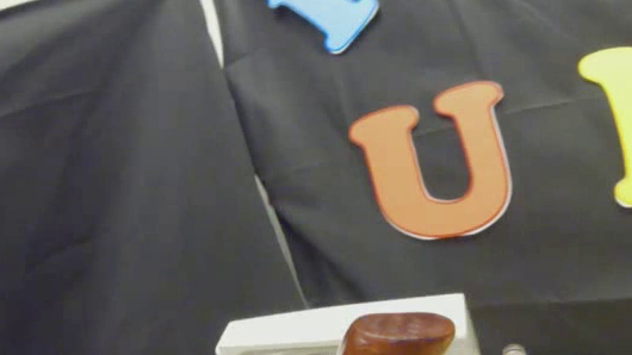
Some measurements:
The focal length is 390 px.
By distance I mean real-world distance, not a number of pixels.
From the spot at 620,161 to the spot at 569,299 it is 26.9 cm.
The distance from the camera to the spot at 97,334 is 79.6 cm.
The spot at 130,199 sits 95.7 cm from the camera.
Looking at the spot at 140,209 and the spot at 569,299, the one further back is the spot at 140,209.
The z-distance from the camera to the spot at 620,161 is 45.3 cm.
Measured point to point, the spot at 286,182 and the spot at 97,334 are 65.3 cm apart.
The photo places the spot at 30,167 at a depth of 81.3 cm.
